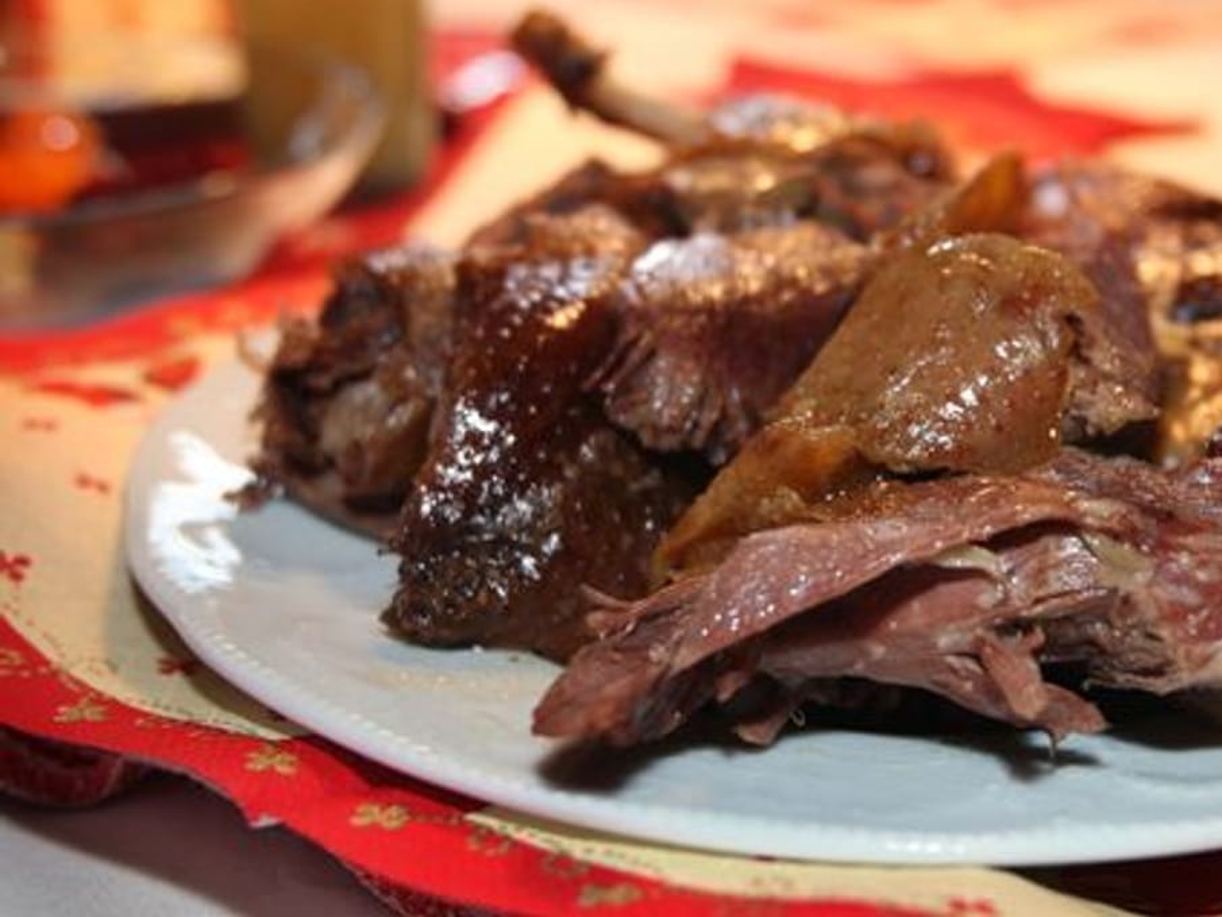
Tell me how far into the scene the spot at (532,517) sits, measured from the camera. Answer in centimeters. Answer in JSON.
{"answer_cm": 46.9}
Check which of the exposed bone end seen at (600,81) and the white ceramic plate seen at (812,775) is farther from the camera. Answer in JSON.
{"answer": "exposed bone end"}
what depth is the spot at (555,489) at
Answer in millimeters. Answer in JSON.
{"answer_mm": 472}
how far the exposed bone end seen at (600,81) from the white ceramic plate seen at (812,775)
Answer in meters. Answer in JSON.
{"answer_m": 0.248}
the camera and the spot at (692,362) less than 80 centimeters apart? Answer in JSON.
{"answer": true}
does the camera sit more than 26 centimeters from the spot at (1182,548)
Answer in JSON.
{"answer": true}
